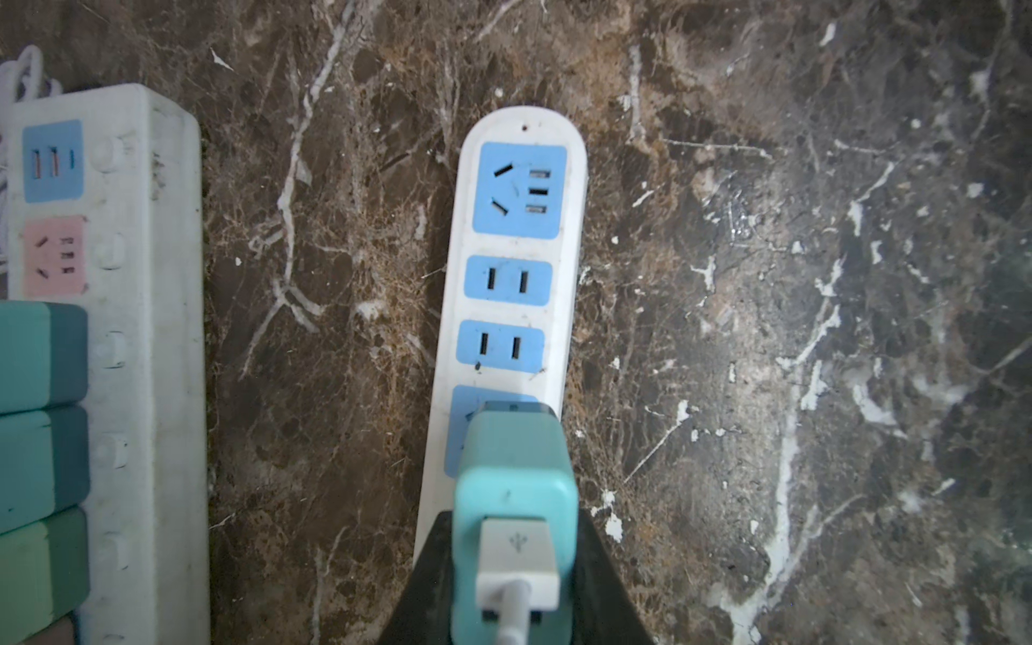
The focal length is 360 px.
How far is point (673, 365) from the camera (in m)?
0.16
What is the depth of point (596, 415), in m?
0.16
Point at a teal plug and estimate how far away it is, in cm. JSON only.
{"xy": [510, 464], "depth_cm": 7.2}
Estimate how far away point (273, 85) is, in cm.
18.7
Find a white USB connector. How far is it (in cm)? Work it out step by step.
Location: (516, 565)
Opposite edges: (475, 581), (559, 583)
Span in pixels = √((559 - 475)² + (583 - 581)²) = 84 px
Real span ≈ 1.3 cm
Distance = focal length × real span / span in pixels = 360 × 1.3 / 84 = 5.6 cm
